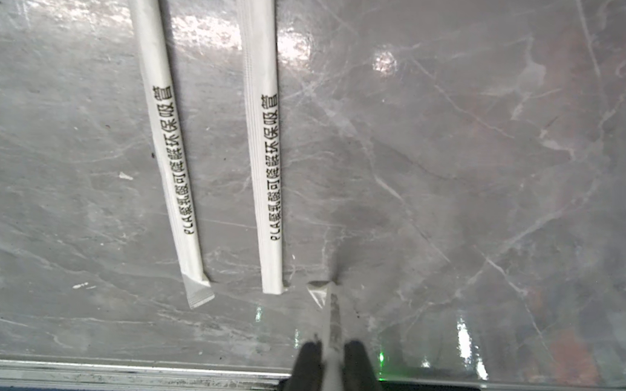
How far does point (x=300, y=375) lie from the point of view of this shot? Report lengths in centimetres.
8.7 cm

Determine the distance from point (x=499, y=246) to point (x=456, y=329). Report lengths in centimetres.
10.6 cm

Camera-to-point (x=540, y=295) range? Report lengths in centimetres.
27.9 cm

Give the depth of point (x=378, y=96) relative to the camera. Report lengths in centimetres.
15.3 cm

How far is point (x=155, y=25) from me, looking through this camera? Report lengths in centimetres.
12.7 cm

the depth at point (x=456, y=329)? Report lengths in centimetres.
31.8 cm

